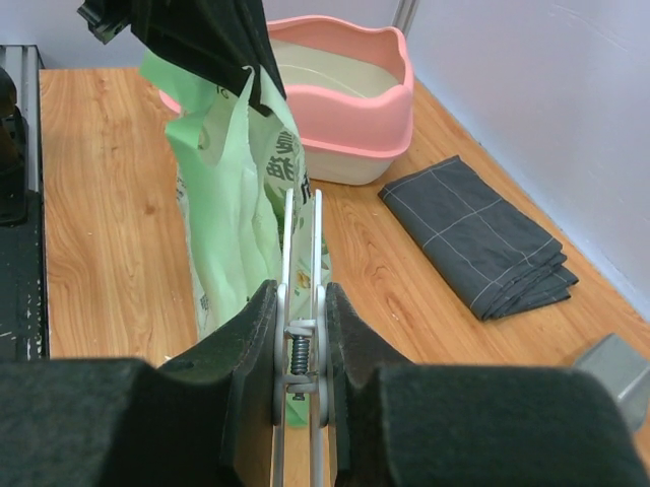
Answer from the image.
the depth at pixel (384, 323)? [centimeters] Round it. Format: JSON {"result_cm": 46}
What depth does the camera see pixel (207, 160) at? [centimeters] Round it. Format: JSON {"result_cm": 21}
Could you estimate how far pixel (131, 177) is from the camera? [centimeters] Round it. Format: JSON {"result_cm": 53}
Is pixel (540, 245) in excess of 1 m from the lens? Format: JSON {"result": false}
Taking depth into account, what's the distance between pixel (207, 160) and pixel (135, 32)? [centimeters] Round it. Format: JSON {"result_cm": 8}
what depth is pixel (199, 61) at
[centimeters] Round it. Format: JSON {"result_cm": 22}
